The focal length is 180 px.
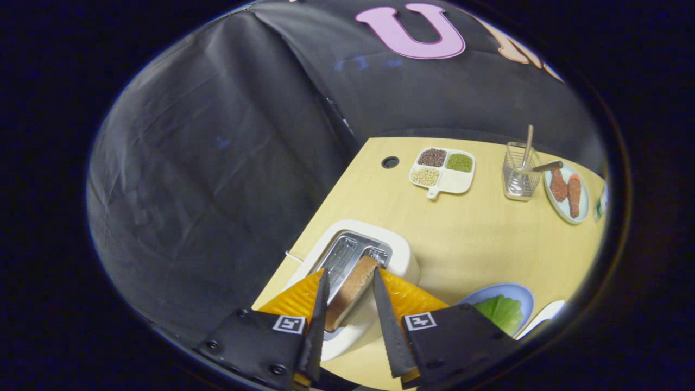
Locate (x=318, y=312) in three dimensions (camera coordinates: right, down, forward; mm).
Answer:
(-18, 70, 80)

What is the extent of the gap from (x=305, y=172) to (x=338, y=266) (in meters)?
0.554

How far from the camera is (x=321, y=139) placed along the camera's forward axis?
67.5 cm

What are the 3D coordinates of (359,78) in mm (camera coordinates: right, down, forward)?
(26, -493, 474)

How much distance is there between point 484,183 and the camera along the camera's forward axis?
342 mm

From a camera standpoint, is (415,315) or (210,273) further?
(210,273)

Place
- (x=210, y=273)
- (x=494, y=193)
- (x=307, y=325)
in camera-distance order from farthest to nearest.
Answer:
(x=210, y=273)
(x=494, y=193)
(x=307, y=325)

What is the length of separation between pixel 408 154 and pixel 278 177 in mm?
456

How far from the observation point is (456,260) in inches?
10.87

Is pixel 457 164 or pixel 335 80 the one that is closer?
pixel 457 164

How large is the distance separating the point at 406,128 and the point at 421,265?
1.795 feet

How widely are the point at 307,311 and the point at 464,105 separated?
2.147ft

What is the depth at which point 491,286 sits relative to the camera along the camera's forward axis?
0.185m

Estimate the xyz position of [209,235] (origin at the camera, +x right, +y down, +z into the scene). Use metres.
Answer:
(-0.483, 0.131, 0.453)

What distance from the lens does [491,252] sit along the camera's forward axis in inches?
9.78

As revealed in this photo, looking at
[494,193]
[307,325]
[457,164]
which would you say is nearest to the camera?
[307,325]

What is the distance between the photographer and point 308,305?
0.086 m

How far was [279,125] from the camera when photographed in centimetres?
54.5

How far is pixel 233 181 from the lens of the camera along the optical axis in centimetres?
48.8

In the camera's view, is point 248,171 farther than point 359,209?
Yes

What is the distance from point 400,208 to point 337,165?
0.452 metres

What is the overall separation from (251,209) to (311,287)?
0.550 metres

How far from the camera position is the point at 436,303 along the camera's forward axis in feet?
0.260
